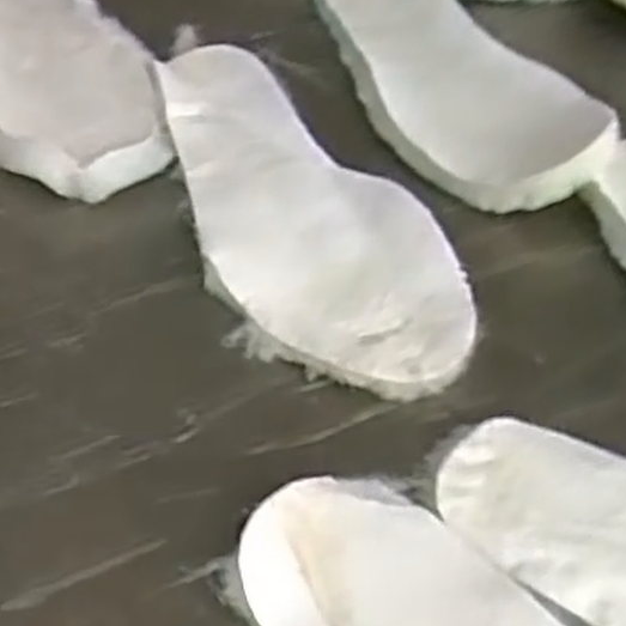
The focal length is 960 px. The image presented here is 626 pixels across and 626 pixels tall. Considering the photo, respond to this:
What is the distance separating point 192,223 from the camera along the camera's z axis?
437 millimetres

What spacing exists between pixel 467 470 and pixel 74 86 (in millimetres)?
318

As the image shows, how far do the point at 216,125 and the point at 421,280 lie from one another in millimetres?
163

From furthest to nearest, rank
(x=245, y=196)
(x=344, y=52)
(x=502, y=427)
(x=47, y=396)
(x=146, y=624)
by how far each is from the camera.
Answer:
(x=344, y=52) → (x=245, y=196) → (x=47, y=396) → (x=502, y=427) → (x=146, y=624)

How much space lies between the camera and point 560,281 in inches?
16.59

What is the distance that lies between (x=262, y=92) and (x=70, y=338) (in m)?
0.189

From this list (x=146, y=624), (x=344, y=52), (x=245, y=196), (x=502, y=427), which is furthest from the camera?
(x=344, y=52)

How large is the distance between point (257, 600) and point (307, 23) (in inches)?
16.46

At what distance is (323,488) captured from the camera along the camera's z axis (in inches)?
12.69

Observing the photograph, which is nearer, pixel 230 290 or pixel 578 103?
pixel 230 290

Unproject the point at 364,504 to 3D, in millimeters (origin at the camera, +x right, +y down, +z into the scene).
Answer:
(17, 64, 319)

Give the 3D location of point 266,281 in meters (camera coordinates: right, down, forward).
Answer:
(-0.020, -0.013, 0.404)

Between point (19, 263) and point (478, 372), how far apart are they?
218mm

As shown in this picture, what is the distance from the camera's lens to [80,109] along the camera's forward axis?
499 millimetres

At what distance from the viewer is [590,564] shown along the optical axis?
0.971 feet

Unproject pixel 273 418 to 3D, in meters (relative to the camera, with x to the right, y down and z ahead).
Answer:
(-0.015, 0.040, 0.366)

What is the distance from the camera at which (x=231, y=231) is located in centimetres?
42.9

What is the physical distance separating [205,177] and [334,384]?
5.52 inches

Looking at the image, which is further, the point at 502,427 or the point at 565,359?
the point at 565,359

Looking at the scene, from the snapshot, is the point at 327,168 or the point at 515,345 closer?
the point at 515,345

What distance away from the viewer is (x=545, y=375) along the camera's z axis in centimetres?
37.9

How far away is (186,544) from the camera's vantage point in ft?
1.062

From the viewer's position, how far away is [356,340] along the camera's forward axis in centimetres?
38.1
